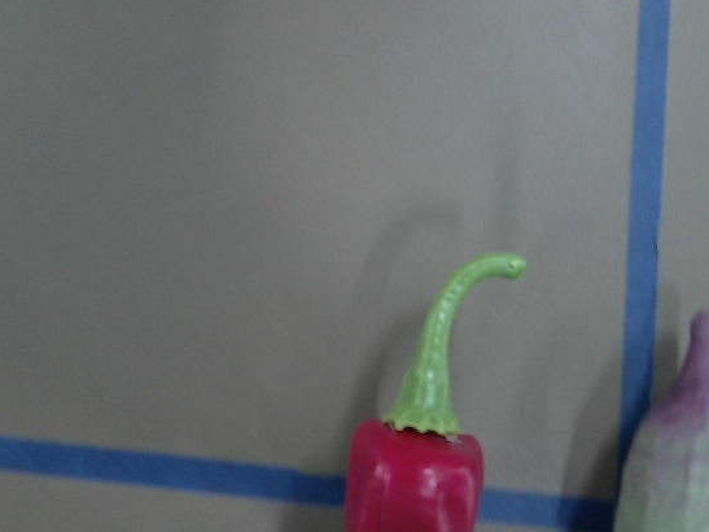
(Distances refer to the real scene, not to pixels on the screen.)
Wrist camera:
Determine the distance from point 639,88 to point 125,112. Roughly is fine. Say it as you would aloud.

sixteen centimetres

Point 475,0 to point 160,399, how far? Roughly is fine. Say it as you would aloud.

fifteen centimetres

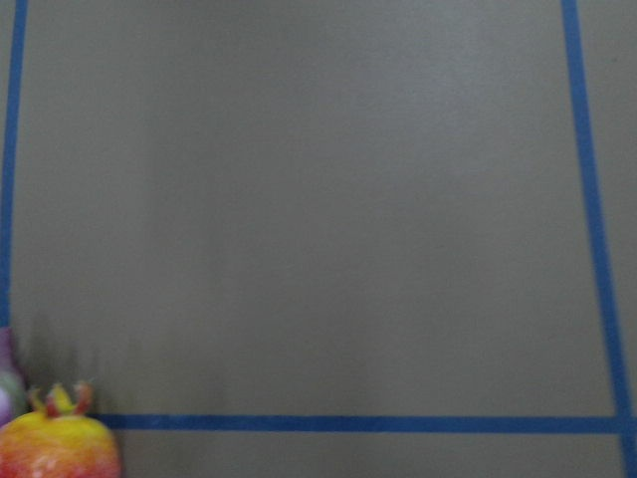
Determine the distance from point 430,358 to point 511,426. Roughly is fine. Say it as you would aloud.

six centimetres

Point 489,338 to point 396,69, how far? Roughly is fine. Say it as you would aloud.

eighteen centimetres

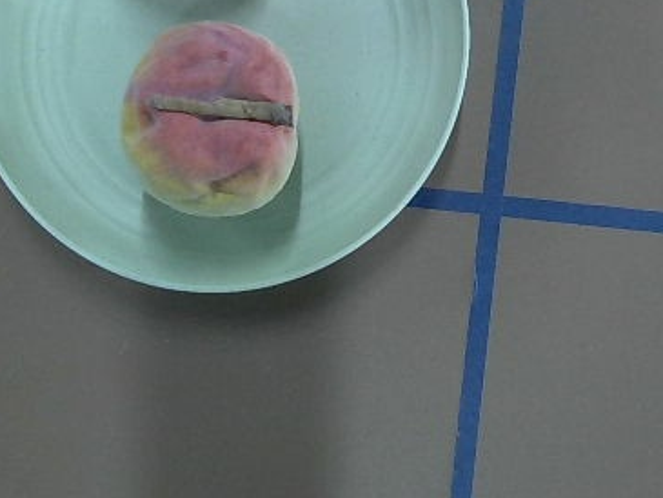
Determine the distance from point 384,408 to point 295,40. Roughly is fine. Say it as you would aloud.

eighteen centimetres

Point 616,62 to point 578,68, how far? Roughly is fine. Say it as you would aloud.

two centimetres

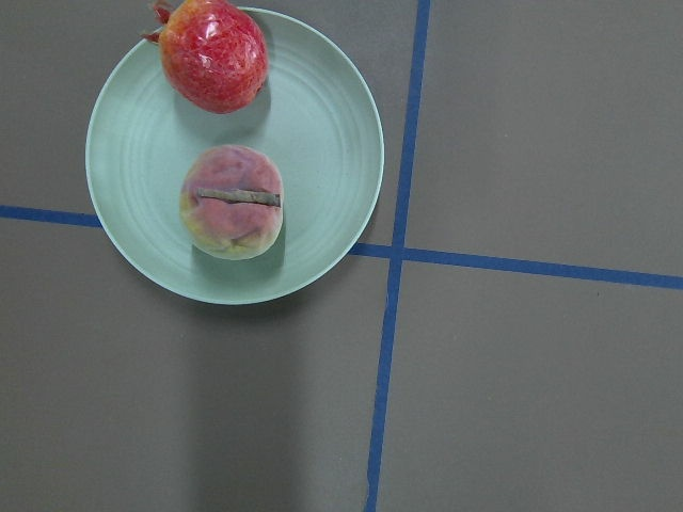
Determine the distance from point 234,434 to point 384,49. Roughly is fine. Say it as you would aloud.

thirty-four centimetres

Point 566,466 to point 665,365, how far? Roughly is fine. Say it as you would aloud.

twelve centimetres

